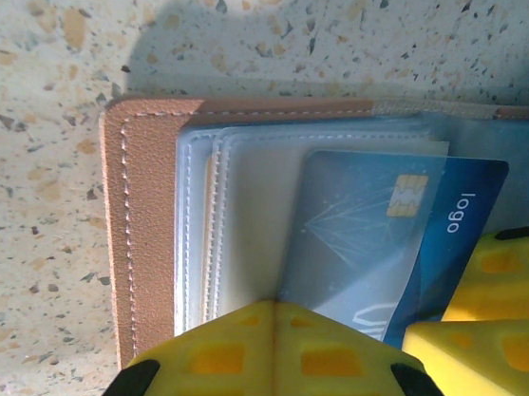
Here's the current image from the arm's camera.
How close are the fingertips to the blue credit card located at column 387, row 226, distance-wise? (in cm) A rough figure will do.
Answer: 4
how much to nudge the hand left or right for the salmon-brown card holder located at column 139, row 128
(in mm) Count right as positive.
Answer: -24
